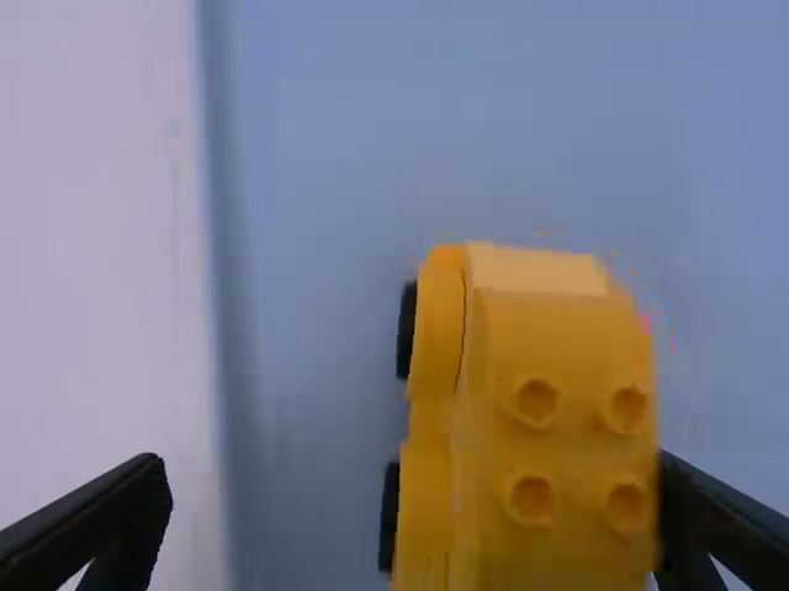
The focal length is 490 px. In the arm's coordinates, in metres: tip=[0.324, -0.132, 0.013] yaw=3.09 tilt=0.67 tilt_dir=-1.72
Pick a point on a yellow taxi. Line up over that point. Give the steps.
Yellow taxi: at (543, 468)
Where the gripper would land: (387, 452)
Offset right in the image ≈ 0.022 m
Offset up in the image ≈ 0.003 m
Image right, in the arm's axes = (cos(yaw), sin(yaw)) = (cos(3.09), sin(3.09)) = (-0.999, 0.052)
Image up, in the arm's axes = (-sin(yaw), cos(yaw)) = (-0.052, -0.999)
Move = offset right × image right + offset up × image up = 0.022 × (-0.999, 0.052) + 0.003 × (-0.052, -0.999) = (-0.022, -0.002) m
New position = tip + move = (0.324, -0.132) + (-0.022, -0.002) = (0.302, -0.134) m
Distance to move = √((-0.022)² + (-0.002)²) = 0.022 m
Lined up before moving (within 0.02 m)? 0.022 ≥ 0.02, so no
